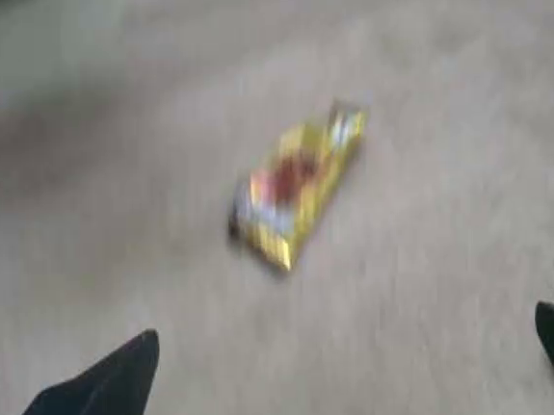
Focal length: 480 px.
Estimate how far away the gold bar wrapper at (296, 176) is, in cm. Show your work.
Real size ≈ 7.2 cm
Endpoints: (268, 160), (332, 196)
Apparent size = √((332 - 268)² + (196 - 160)²) = 73 px
Depth = focal length · real size / apparent size = 480 · 7.2 / 73 = 47.3 cm
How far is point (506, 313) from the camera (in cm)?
42.5
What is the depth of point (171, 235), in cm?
44.3
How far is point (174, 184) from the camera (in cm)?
48.6
